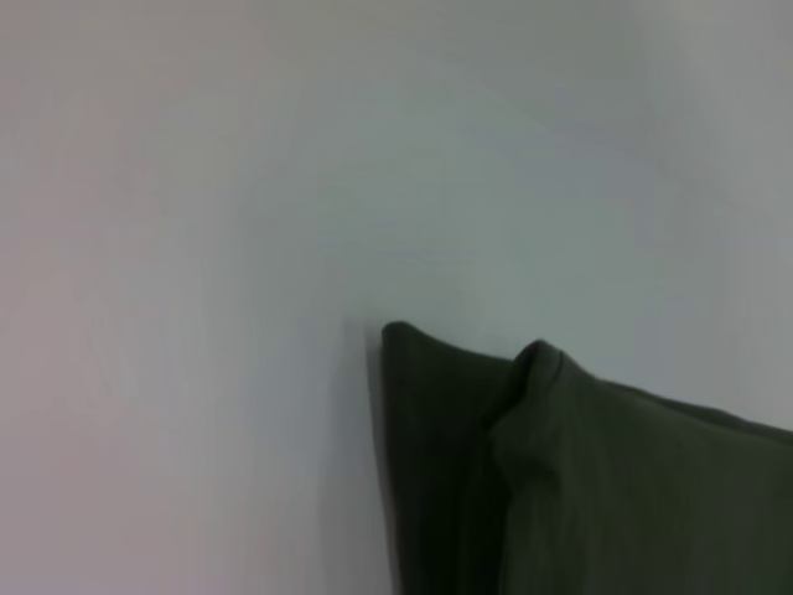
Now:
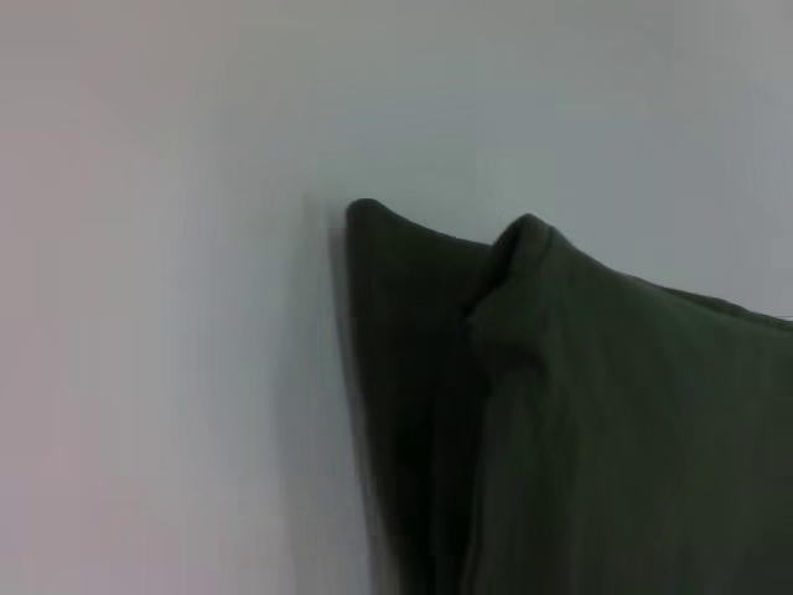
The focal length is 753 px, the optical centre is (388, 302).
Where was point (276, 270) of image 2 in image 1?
[321, 385]
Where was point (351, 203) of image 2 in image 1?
[386, 325]
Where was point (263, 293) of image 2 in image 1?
[310, 405]
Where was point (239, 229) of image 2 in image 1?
[290, 348]
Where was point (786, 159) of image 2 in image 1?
[778, 272]
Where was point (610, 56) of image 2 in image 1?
[612, 180]
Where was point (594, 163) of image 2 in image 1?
[598, 280]
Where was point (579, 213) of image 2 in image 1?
[585, 328]
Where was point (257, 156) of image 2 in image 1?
[305, 283]
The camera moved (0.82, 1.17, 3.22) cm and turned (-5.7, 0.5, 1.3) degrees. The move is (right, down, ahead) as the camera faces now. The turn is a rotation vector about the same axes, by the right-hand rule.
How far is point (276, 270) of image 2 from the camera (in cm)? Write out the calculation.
In image 1: (321, 385)
Lens distortion: small
Corrected for the turn = (321, 385) rotated by (5.7, -0.5, -1.3) degrees = (316, 311)
Parallax in y = 311 - 270 = 41 px
Pixels from centre = 311 - 302 = 9 px
Depth = (focal length × move down - pixels from centre × move ahead) / parallax = (753 × 1.17 - 9 × 3.22) / 41 = (881.01 - 28.98) / 41 = 852.03 / 41 = 20.8 cm
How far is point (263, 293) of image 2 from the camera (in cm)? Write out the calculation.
In image 1: (310, 405)
Lens distortion: small
Corrected for the turn = (310, 405) rotated by (5.7, -0.5, -1.3) degrees = (306, 331)
Parallax in x = 306 - 263 = 43 px
Pixels from centre = 306 - 388 = -82 px
Depth = (focal length × move right - pixels from centre × move ahead) / parallax = (753 × 0.82 - (-82) × 3.22) / 43 = (617.46 - (-264.04)) / 43 = 881.5 / 43 = 20.5 cm
